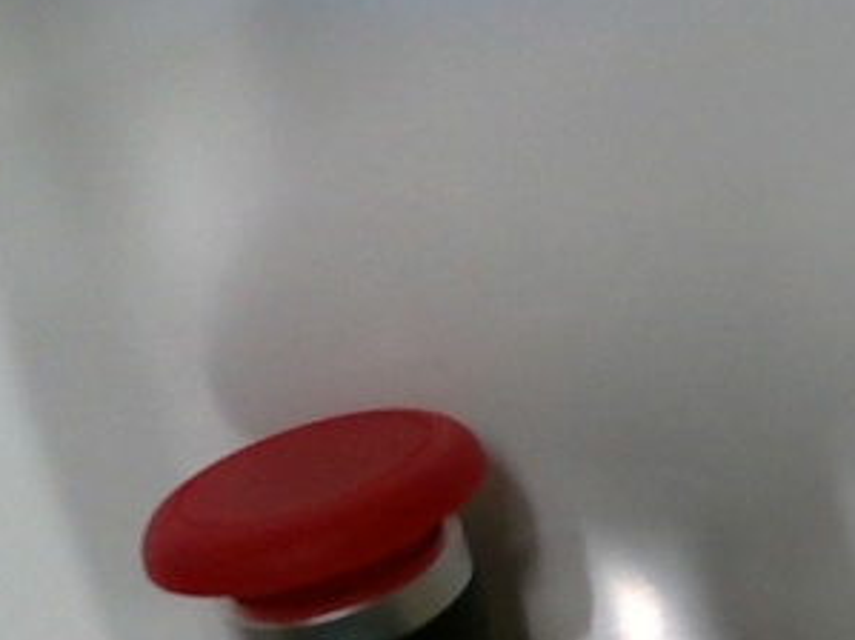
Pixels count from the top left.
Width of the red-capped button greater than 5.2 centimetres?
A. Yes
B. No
B. No
